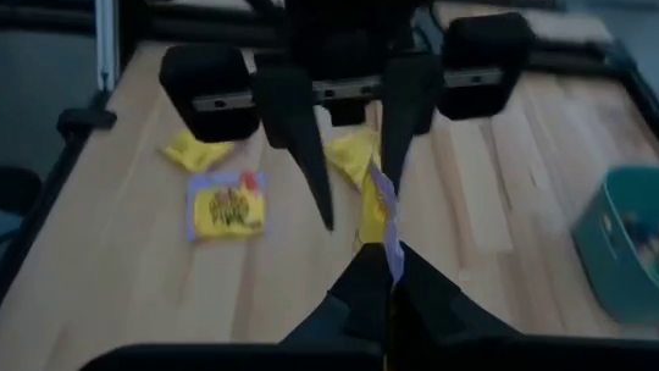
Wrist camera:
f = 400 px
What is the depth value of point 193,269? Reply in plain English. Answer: Maybe 36.8cm.
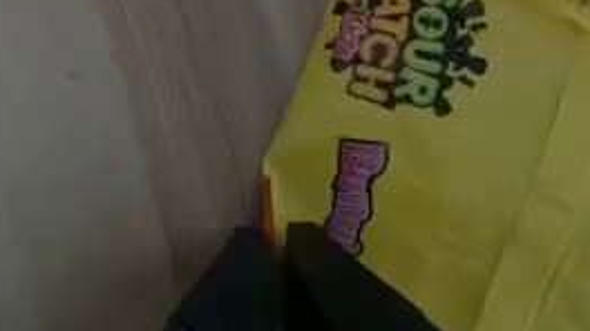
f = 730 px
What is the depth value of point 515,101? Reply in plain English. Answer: Maybe 11.1cm.
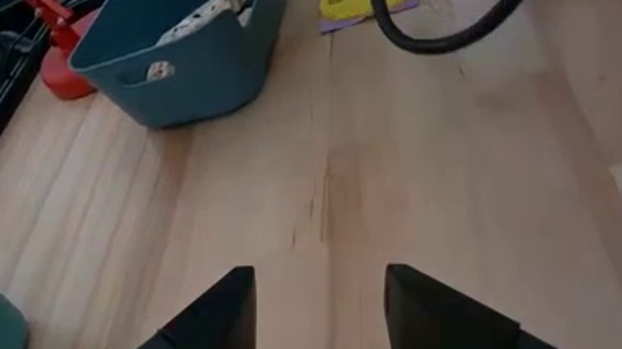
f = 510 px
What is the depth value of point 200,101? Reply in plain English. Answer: Maybe 37.8cm.
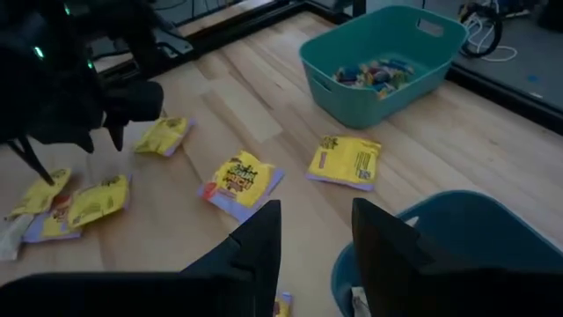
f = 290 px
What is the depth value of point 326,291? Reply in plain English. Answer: Maybe 26.6cm.
